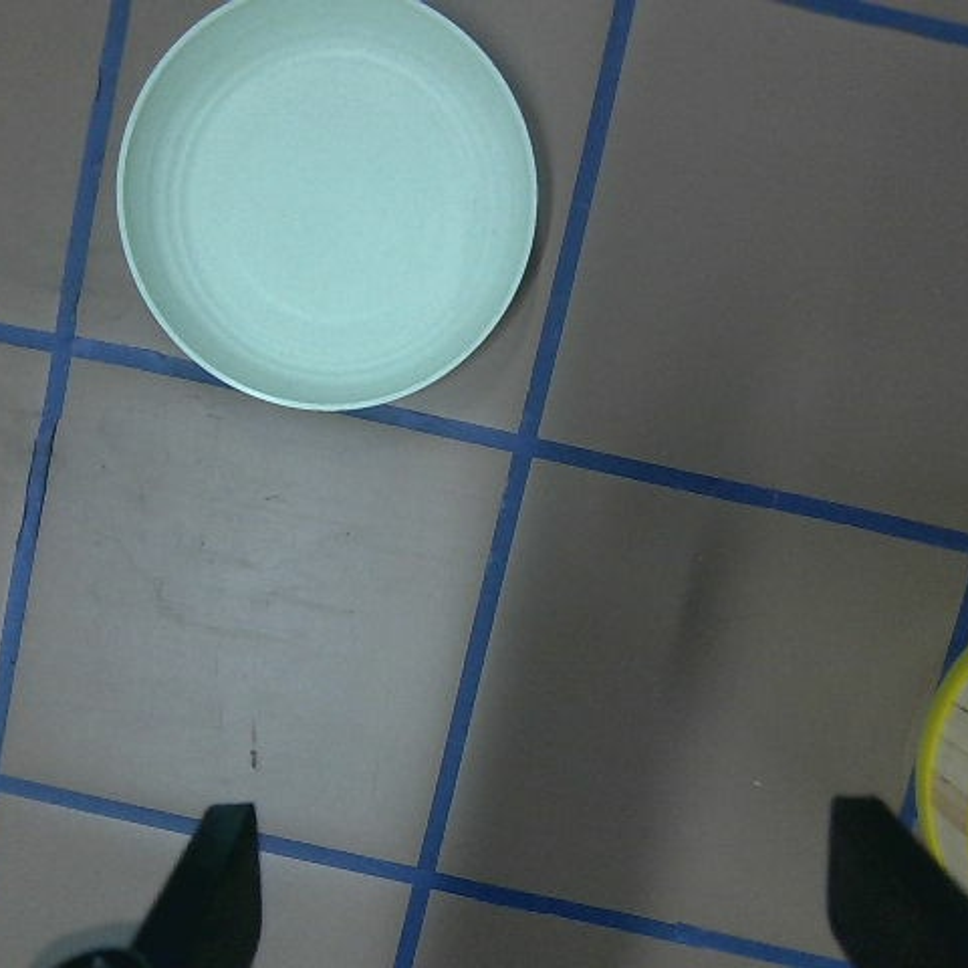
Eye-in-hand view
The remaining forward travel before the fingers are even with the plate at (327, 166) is 32 centimeters.
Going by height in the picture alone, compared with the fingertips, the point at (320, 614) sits higher.
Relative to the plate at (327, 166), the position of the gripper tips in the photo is lower.
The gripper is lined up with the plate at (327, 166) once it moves 8 centimeters to the left and 18 centimeters up.
